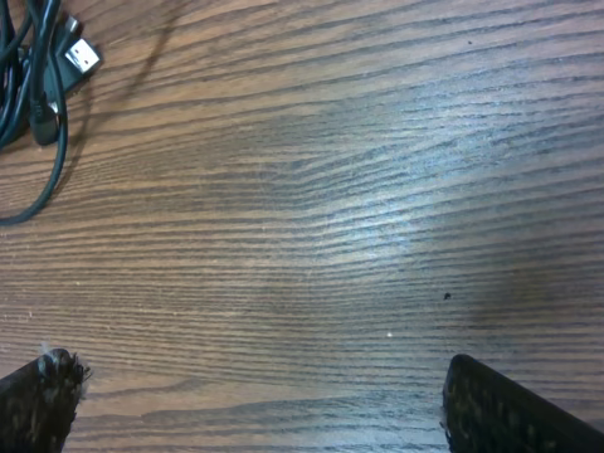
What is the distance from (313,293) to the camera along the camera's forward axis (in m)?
0.163

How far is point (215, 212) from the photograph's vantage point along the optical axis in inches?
6.94

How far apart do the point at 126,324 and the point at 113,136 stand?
93mm

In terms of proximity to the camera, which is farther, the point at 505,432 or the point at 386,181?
the point at 386,181

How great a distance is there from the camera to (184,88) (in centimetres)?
18.0

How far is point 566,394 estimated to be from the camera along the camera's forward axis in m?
0.137

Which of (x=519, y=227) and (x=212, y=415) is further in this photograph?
(x=212, y=415)

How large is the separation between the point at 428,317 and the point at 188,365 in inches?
4.24

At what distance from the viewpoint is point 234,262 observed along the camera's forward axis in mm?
174

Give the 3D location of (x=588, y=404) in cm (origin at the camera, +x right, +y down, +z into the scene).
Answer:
(8.9, 5.6, 13.5)

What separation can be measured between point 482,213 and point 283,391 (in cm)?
10.3

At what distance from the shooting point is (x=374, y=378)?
15.6 cm

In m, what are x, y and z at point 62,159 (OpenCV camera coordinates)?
(-0.123, -0.035, 0.200)

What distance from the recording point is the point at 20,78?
7.92 inches

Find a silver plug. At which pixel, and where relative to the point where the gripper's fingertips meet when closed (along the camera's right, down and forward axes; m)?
(84, 55), offset (-0.100, -0.120, 0.100)

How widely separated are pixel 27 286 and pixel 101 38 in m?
0.141

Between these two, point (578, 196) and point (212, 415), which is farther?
point (212, 415)

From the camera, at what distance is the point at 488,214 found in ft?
0.466
